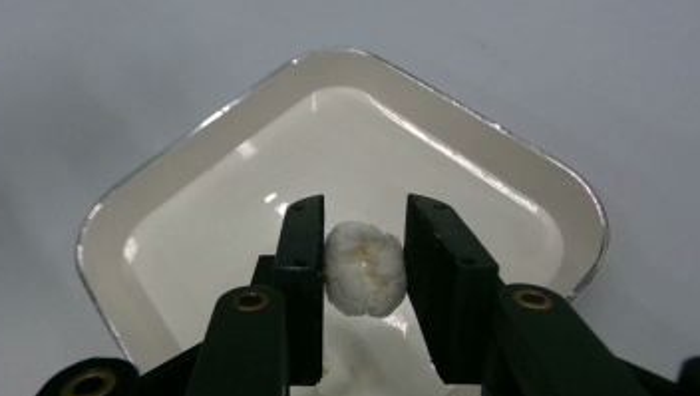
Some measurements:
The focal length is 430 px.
Q: Which is the far one, point (239, 156) or point (484, 317)?
A: point (239, 156)
Q: Which is the far one, point (309, 130) or point (464, 295)?
A: point (309, 130)
Q: Which is the far one, point (599, 211) or point (398, 166)?
A: point (398, 166)
Q: Which is the far one, point (667, 231) or the tray at (207, 152)?
A: tray at (207, 152)
